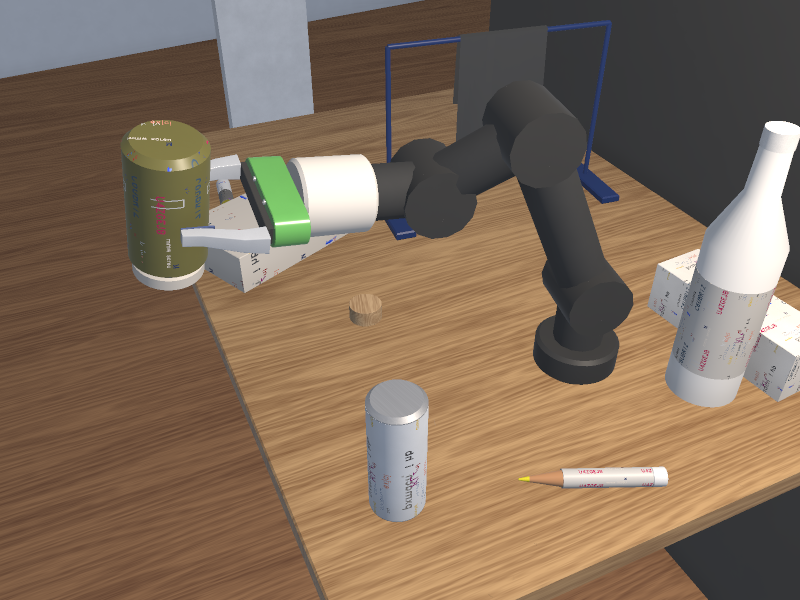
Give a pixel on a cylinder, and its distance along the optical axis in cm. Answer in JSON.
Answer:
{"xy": [365, 310], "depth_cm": 90.4}

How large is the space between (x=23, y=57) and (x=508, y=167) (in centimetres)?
334.0

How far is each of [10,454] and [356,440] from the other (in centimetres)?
114.6

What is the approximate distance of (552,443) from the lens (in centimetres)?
76.1

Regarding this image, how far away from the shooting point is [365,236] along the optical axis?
107.6cm

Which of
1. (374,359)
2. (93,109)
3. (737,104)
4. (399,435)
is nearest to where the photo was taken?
(399,435)

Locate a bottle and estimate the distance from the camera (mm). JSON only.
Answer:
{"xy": [734, 279], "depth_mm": 707}

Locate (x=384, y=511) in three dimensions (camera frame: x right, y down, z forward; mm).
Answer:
(-14, 190, 675)

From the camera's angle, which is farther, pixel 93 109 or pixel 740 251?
pixel 93 109

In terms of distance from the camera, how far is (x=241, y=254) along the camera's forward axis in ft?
3.087

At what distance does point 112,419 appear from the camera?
5.471ft

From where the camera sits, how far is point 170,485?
4.988ft

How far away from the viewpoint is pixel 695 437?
0.767 meters

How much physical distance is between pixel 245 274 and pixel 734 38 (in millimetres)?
696

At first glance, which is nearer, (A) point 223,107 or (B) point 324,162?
(B) point 324,162

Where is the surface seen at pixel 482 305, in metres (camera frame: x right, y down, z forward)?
(0.104, 0.007, 0.946)

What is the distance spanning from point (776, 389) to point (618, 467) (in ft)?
0.728

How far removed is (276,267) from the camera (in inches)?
39.09

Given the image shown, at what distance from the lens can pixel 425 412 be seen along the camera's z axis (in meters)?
0.617
